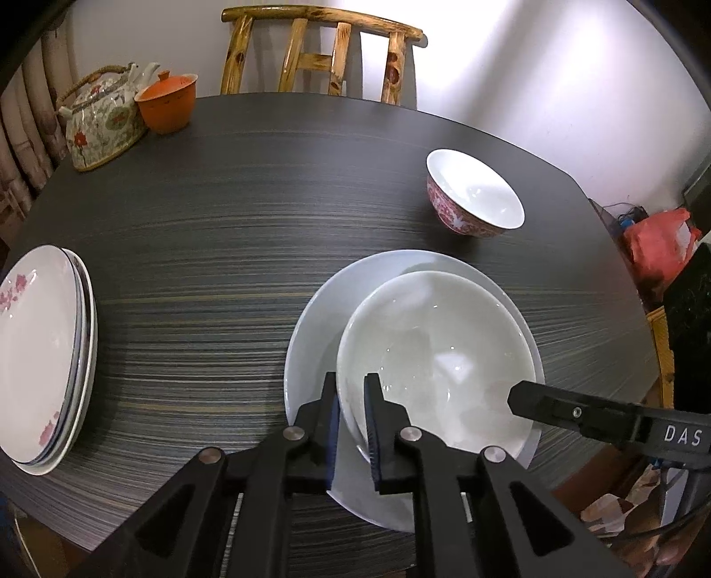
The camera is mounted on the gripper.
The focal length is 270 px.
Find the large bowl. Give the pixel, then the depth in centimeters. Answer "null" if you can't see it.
(437, 360), 14.8 centimeters

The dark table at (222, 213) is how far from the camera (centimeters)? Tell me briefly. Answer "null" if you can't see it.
Depth: 20.8 centimeters.

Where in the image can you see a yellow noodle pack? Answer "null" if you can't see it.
null

